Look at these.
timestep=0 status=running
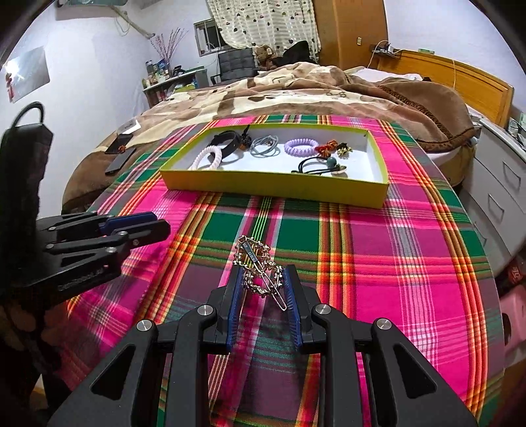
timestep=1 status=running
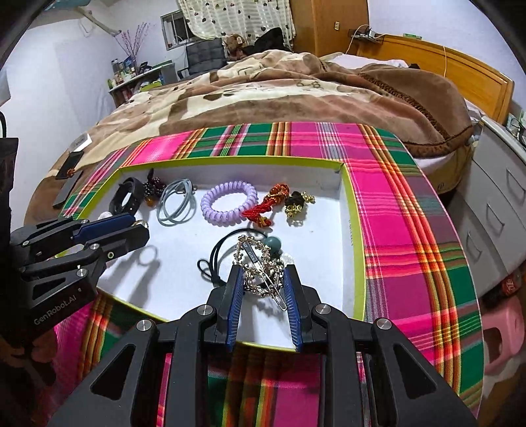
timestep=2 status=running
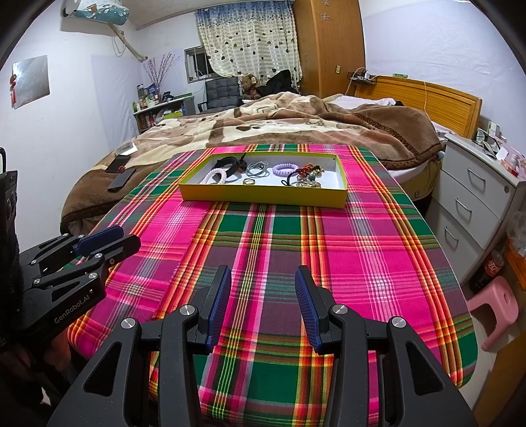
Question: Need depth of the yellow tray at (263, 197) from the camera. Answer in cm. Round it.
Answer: It's about 31 centimeters away.

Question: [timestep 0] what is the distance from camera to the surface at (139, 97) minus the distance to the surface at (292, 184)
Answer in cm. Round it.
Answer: By about 156 centimeters.

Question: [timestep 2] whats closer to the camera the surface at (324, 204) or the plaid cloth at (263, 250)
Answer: The plaid cloth at (263, 250) is closest.

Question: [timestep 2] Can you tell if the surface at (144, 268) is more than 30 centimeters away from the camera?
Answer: no

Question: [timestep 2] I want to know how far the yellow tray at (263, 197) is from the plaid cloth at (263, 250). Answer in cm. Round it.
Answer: Just about 10 centimeters.

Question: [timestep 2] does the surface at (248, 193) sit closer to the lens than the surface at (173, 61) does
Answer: yes

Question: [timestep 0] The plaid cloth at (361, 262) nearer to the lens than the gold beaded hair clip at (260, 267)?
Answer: no

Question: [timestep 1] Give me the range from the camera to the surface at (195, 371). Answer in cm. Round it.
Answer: Maybe 5 centimeters.

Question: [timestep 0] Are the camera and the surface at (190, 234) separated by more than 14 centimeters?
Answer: yes

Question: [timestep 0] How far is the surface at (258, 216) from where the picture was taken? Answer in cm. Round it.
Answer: 21 centimeters from the camera.

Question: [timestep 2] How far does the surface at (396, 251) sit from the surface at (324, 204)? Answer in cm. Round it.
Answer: It comes to 13 centimeters.

